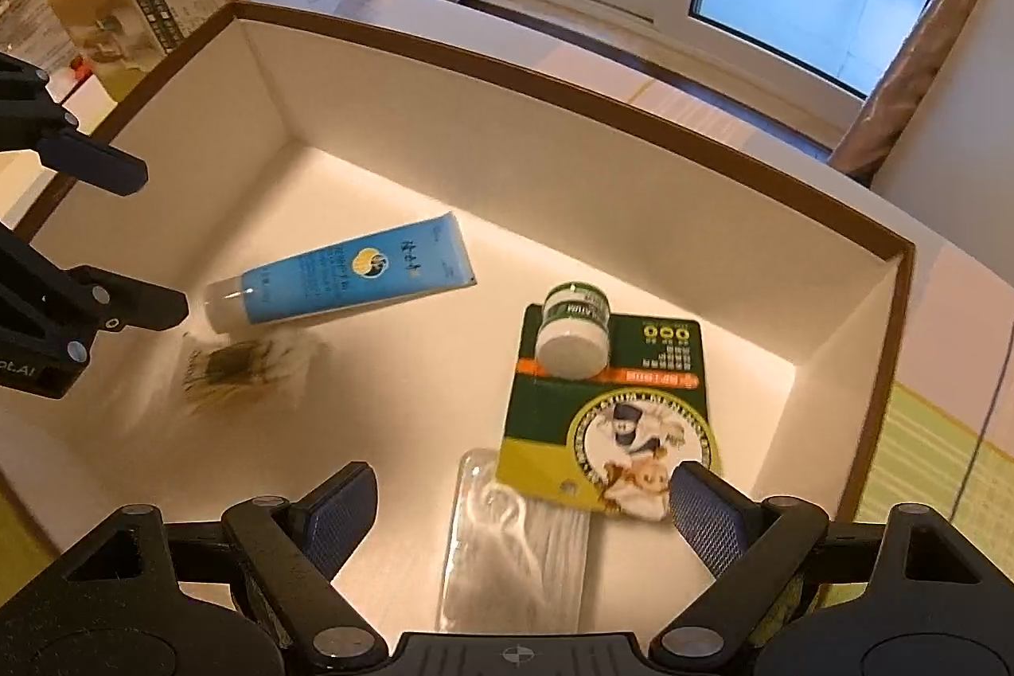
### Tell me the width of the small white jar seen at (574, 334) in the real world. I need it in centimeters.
3.0 cm

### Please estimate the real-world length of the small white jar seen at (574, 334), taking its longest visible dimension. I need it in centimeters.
4.3 cm

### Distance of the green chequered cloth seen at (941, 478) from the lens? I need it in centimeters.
24.8 cm

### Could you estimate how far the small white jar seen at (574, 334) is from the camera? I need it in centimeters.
24.7 cm

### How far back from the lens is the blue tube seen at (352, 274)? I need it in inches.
11.6 in

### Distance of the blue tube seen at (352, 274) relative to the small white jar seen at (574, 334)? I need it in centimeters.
12.0 cm

